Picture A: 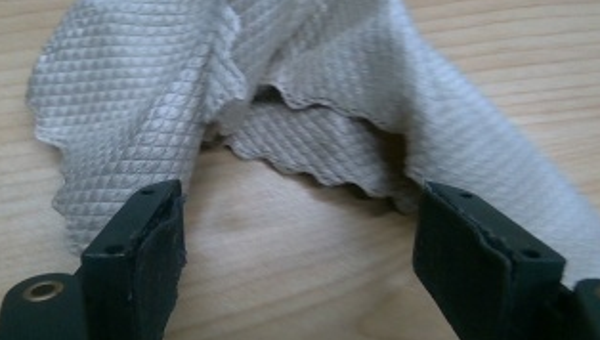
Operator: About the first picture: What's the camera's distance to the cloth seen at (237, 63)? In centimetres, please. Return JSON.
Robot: {"estimate_cm": 10.0}
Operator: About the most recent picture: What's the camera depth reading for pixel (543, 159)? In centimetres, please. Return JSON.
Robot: {"estimate_cm": 11.0}
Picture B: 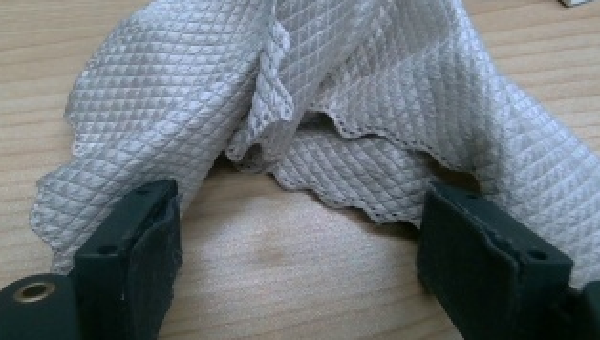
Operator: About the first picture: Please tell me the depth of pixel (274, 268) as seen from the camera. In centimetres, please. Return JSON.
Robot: {"estimate_cm": 11.6}
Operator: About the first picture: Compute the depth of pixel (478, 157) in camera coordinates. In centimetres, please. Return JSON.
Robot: {"estimate_cm": 10.2}
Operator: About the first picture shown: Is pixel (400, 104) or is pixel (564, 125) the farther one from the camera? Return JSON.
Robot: {"estimate": "pixel (564, 125)"}
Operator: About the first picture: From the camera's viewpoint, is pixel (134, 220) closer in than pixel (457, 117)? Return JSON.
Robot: {"estimate": true}
